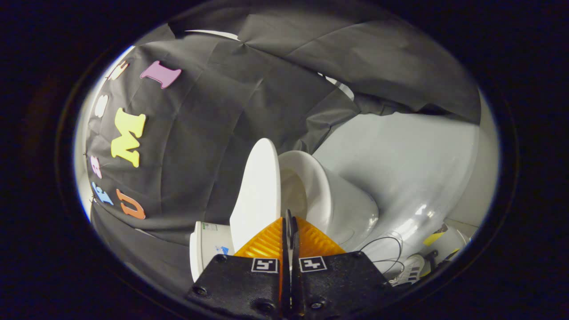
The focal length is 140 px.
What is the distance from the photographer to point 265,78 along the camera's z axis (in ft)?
2.308

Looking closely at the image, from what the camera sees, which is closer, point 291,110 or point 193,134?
point 193,134

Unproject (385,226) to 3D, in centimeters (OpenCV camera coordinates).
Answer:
(35.7, 27.6, 38.2)

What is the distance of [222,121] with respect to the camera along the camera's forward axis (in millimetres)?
791

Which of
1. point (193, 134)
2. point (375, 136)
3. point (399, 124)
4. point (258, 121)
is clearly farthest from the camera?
point (258, 121)

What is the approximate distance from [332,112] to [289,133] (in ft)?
1.150

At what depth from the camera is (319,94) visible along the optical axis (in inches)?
30.74

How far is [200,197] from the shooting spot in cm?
90.3

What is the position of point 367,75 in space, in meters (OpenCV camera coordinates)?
(0.299, -0.376, 0.380)

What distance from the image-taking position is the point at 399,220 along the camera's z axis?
0.345m

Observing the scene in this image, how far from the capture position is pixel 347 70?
0.423 meters

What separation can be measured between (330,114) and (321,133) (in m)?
0.166

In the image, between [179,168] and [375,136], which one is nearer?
[375,136]

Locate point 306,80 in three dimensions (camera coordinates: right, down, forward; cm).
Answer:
(10.7, -54.5, 70.2)

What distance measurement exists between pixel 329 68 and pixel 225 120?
0.681 metres

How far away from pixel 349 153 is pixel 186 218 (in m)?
1.352

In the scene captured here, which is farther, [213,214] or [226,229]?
[213,214]

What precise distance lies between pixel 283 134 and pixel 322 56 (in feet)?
2.189

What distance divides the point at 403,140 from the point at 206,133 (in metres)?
1.050

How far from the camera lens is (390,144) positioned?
0.511 meters

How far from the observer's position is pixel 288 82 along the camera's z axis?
0.728m

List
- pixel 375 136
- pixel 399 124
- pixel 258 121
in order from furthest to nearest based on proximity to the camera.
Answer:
pixel 258 121, pixel 375 136, pixel 399 124

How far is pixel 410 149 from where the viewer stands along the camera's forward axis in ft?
1.349
